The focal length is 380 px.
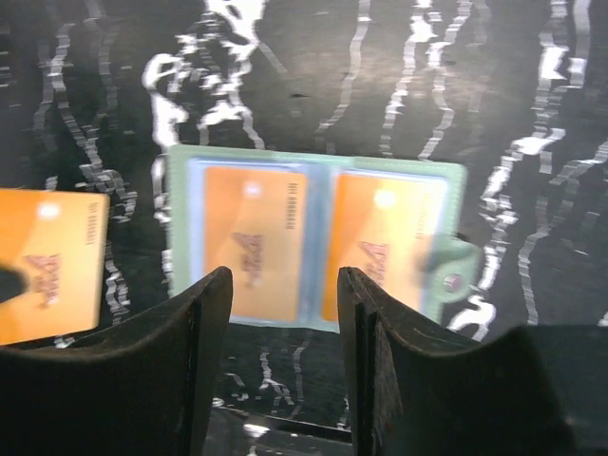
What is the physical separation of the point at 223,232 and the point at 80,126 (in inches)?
3.93

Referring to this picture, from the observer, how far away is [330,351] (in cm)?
23.3

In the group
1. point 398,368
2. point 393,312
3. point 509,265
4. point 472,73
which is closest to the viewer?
point 398,368

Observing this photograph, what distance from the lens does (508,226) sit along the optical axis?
204mm

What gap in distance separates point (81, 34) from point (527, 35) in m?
0.226

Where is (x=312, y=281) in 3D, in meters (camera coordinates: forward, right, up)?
(0.218, 0.004, -0.029)

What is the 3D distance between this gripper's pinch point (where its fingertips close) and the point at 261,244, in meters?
0.063

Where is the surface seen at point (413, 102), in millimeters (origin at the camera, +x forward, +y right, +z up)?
(191, 56, 66)

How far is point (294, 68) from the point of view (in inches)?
7.52

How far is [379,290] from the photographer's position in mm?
114

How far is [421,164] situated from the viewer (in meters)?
0.199

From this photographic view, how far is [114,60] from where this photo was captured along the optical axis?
0.645ft

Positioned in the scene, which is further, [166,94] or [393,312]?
[166,94]

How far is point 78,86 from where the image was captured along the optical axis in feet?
0.661

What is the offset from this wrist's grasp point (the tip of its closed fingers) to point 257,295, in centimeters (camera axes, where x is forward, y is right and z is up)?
(6.9, -1.9, -2.1)

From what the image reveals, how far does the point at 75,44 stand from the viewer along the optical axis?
0.642 feet

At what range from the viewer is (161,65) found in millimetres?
195

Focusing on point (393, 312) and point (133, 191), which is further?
point (133, 191)

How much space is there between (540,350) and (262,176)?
0.180 m

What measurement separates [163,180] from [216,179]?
32mm

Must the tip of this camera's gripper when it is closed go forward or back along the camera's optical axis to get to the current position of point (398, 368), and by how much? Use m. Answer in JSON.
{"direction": "back", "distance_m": 0.085}

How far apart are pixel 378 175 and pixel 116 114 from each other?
147 mm

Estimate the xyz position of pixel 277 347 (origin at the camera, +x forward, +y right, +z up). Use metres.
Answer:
(0.236, -0.017, -0.073)

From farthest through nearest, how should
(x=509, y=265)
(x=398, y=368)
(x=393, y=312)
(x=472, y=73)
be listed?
(x=509, y=265) > (x=472, y=73) > (x=393, y=312) > (x=398, y=368)

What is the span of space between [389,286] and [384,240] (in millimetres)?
28

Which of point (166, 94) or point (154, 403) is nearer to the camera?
point (154, 403)

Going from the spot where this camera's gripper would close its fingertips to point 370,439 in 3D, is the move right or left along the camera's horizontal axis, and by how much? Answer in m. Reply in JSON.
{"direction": "right", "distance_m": 0.024}
